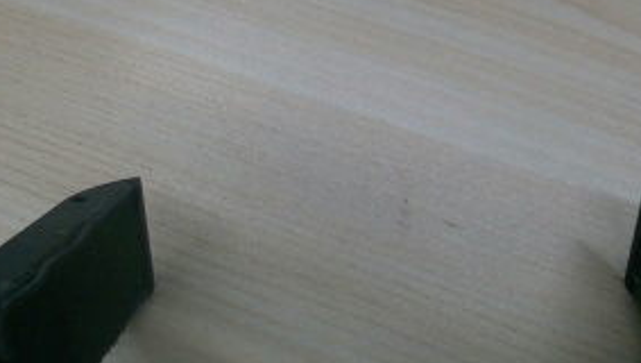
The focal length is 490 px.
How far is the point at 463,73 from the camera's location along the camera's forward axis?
0.390 feet

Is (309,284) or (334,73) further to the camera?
(334,73)

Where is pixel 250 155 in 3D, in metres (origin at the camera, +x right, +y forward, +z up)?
(-0.016, 0.112, 0.006)

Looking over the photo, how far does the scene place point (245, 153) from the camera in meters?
0.113

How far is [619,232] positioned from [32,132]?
133 mm

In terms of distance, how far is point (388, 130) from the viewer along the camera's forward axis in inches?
4.45

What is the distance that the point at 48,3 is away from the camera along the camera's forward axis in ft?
0.441

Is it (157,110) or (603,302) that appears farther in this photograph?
(157,110)

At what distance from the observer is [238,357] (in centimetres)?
9.5

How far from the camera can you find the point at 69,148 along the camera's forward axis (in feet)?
0.378

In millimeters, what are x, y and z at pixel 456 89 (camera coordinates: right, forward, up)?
(33, 117, 22)

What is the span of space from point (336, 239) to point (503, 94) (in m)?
0.054

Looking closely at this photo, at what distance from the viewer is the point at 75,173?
0.369 feet

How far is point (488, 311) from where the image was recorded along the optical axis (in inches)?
3.76

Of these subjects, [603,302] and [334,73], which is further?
[334,73]

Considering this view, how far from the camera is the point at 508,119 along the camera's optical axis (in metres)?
0.113

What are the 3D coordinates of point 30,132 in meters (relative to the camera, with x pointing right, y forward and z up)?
(-0.068, 0.117, 0.012)

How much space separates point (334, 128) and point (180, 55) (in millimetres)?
45

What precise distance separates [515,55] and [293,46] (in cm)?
5.6

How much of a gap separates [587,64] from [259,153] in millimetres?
84
